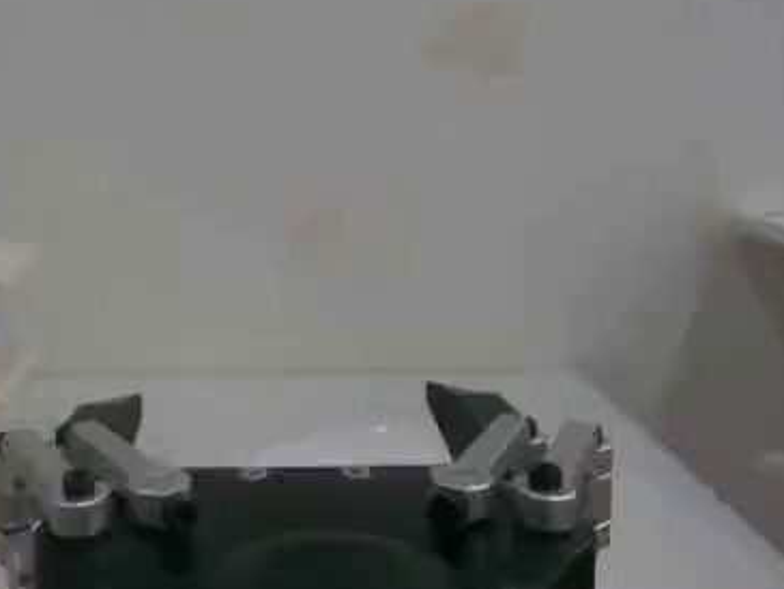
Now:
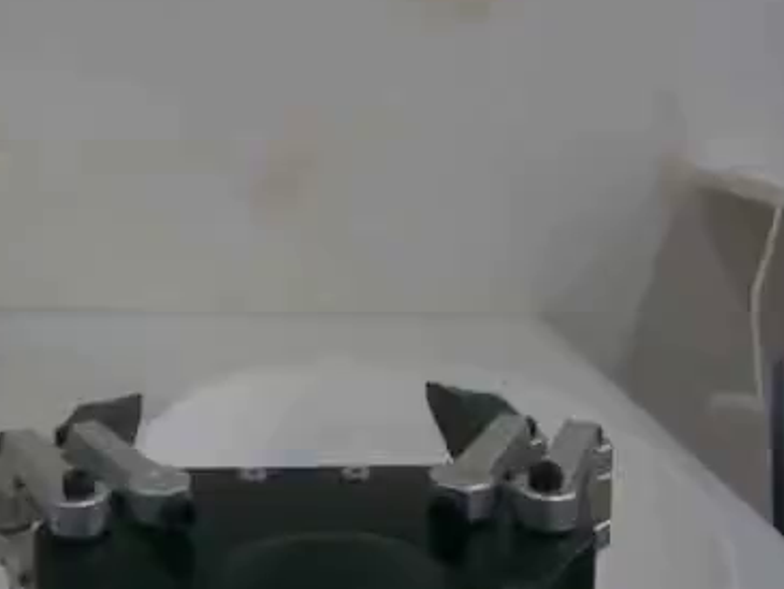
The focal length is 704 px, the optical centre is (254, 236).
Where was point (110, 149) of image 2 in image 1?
[141, 214]
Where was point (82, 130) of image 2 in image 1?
[113, 195]
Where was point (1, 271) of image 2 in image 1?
[35, 336]
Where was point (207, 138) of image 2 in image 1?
[237, 201]
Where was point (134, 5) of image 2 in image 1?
[162, 73]
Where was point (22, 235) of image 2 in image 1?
[55, 300]
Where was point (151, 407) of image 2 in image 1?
hidden
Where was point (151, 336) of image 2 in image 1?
[186, 401]
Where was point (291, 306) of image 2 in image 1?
[324, 364]
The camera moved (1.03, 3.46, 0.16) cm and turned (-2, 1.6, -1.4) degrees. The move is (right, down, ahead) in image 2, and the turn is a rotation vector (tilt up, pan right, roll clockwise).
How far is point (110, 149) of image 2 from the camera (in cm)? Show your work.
Same point in image 1: (141, 214)
Lens distortion: small
Corrected for the turn = (141, 214) rotated by (2, -1.6, 1.4) degrees = (121, 186)
Shift in y = 186 - 149 = 37 px
Pixels from centre = 186 - 236 = -50 px
Depth = (focal length × move down - pixels from centre × move ahead) / shift = (704 × 3.46 - (-50) × 0.16) / 37 = (2435.84 - (-8)) / 37 = 2443.84 / 37 = 66.0 cm
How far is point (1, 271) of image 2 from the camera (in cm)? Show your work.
Same point in image 1: (35, 336)
Lens distortion: small
Corrected for the turn = (35, 336) rotated by (2, -1.6, 1.4) degrees = (12, 306)
Shift in y = 306 - 271 = 35 px
Pixels from centre = 306 - 236 = 70 px
Depth = (focal length × move down - pixels from centre × move ahead) / shift = (704 × 3.46 - 70 × 0.16) / 35 = (2435.84 - 11.2) / 35 = 2424.64 / 35 = 69.3 cm
